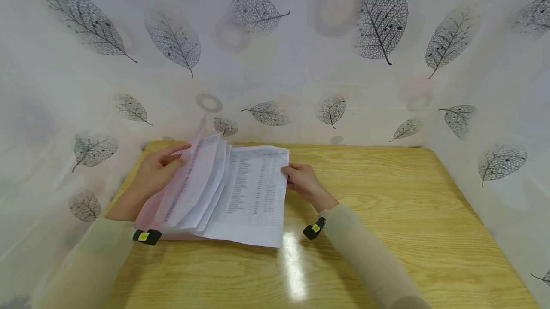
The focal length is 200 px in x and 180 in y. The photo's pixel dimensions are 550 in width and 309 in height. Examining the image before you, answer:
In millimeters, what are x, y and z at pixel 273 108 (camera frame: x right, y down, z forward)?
(-5, -146, 580)

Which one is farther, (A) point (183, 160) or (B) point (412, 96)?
(B) point (412, 96)

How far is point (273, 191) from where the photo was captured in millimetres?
503

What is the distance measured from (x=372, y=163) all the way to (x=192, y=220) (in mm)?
554

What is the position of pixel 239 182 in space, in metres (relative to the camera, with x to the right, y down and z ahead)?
(-0.098, 0.084, 0.552)

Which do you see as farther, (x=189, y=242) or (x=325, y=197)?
(x=189, y=242)

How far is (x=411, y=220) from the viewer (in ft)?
1.75

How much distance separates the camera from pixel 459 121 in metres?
0.59

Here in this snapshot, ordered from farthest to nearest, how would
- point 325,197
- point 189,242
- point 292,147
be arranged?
1. point 292,147
2. point 189,242
3. point 325,197

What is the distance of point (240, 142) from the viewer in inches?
27.98

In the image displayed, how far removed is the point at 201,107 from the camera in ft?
1.88

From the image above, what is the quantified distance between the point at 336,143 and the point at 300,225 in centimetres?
34.8

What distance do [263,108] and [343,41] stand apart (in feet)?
0.86

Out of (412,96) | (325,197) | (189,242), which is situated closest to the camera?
(325,197)

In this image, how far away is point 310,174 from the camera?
0.49 metres

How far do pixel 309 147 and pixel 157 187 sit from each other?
498mm

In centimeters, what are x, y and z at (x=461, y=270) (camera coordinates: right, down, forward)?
(41.6, 28.7, 45.4)

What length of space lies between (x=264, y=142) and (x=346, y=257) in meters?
0.45

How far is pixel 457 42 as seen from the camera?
43.8cm

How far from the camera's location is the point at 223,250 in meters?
0.47

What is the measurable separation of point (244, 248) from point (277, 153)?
0.28 meters

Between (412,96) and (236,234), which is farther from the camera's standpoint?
(412,96)

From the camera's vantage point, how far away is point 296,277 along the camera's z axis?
436 mm
